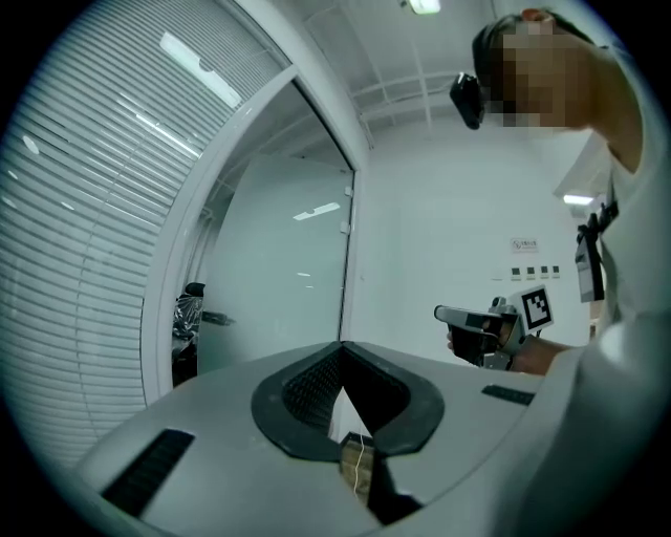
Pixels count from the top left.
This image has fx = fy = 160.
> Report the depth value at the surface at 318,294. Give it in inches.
Roughly 32.8 inches.
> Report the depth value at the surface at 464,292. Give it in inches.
Roughly 34.9 inches.
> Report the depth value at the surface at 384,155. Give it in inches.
Roughly 61.2 inches.
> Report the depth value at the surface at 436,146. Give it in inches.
Roughly 50.2 inches.
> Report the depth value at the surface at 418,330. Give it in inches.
Roughly 37.9 inches.
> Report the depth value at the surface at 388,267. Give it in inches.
Roughly 46.8 inches.
